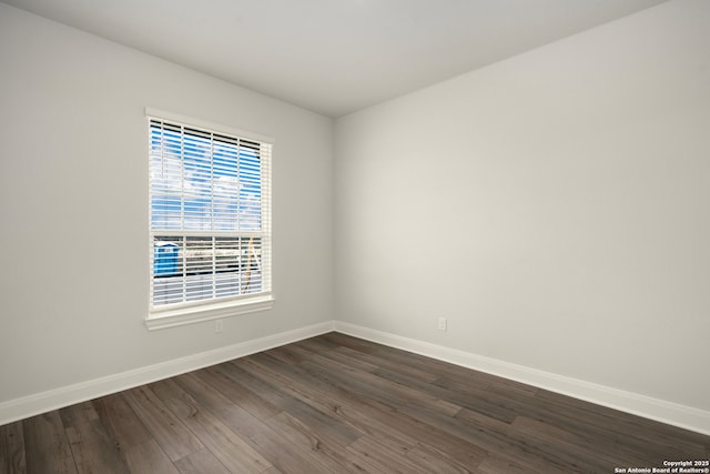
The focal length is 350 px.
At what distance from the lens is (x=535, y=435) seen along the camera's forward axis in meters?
2.13

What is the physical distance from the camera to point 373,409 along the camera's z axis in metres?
2.46

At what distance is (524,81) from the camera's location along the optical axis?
2.89m

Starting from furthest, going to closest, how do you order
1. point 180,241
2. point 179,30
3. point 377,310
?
point 377,310 → point 180,241 → point 179,30

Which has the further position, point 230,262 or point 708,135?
point 230,262

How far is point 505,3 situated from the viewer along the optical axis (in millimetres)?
2273

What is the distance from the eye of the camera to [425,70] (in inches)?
126

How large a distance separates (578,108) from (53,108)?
387 cm

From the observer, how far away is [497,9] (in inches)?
91.6

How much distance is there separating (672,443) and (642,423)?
0.72 ft

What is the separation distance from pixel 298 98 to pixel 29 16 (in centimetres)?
218

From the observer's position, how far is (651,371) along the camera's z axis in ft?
7.68

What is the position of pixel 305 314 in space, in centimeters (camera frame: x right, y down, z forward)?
(-60, 94, 420)

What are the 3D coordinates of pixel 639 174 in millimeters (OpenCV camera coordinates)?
(1961, -428, 2381)

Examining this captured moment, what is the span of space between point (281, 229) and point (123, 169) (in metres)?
1.60

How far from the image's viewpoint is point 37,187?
2420 mm

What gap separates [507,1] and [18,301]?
3830 millimetres

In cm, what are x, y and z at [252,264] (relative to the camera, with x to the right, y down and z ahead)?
(-110, 30, 372)

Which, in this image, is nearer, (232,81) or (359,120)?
(232,81)

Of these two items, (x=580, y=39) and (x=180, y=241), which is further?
(x=180, y=241)

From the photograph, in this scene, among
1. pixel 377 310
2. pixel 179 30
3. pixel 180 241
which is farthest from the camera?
pixel 377 310

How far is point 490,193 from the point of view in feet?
10.2

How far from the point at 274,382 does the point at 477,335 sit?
6.07 ft
